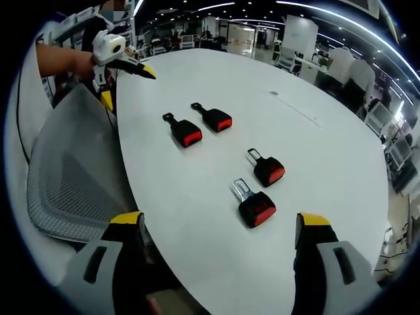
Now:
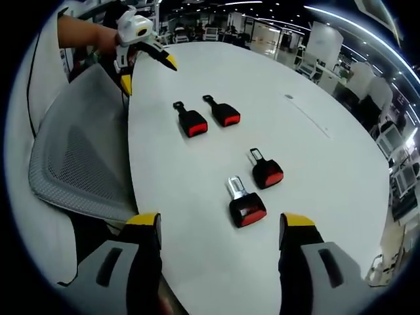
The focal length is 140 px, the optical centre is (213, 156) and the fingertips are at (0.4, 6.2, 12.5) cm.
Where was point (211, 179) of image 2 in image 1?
[215, 185]
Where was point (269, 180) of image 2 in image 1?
[272, 177]
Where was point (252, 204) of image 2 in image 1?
[261, 203]
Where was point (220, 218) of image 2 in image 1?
[230, 221]
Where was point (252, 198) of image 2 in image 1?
[260, 197]
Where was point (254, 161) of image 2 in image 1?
[254, 161]
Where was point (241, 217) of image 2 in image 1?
[253, 217]
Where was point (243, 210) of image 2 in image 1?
[253, 210]
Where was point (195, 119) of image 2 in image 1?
[188, 129]
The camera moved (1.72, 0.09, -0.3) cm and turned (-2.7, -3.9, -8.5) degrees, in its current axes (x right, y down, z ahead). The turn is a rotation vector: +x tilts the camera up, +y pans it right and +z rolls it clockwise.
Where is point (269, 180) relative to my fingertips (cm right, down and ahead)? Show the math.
Same point in image 1: (272, 177)
Lens distortion: small
With the camera's turn undone = (272, 177) rotated by (2.7, 3.9, 8.5) degrees = (280, 180)
Parallax in x = 280 - 269 = 11 px
Pixels from centre = 280 - 213 = 67 px
Depth = (focal length × move right - pixels from centre × move ahead) / parallax = (140 × 1.72 - 67 × (-0.3)) / 11 = (240.8 - (-20.1)) / 11 = 260.9 / 11 = 23.7 cm
Right of the camera ≈ 10.1 cm
Down from the camera ≈ 4.2 cm
Offset = (right, down, depth) - fingertips = (10.1, 4.2, 23.7) - (0.4, 6.2, 12.5) = (9.7, -2.0, 11.2) cm
Between the fingers? no
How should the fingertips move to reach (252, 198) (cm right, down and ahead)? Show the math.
Same point in image 1: (260, 197)
Lens distortion: small
With the camera's turn undone = (260, 197) rotated by (2.7, 3.9, 8.5) degrees = (264, 198)
Parallax in x = 264 - 252 = 12 px
Pixels from centre = 264 - 213 = 51 px
Depth = (focal length × move right - pixels from centre × move ahead) / parallax = (140 × 1.72 - 51 × (-0.3)) / 12 = (240.8 - (-15.3)) / 12 = 256.1 / 12 = 21.3 cm
Right of the camera ≈ 6.3 cm
Down from the camera ≈ 6.8 cm
Offset = (right, down, depth) - fingertips = (6.3, 6.8, 21.3) - (0.4, 6.2, 12.5) = (5.9, 0.6, 8.8) cm
Between the fingers? no
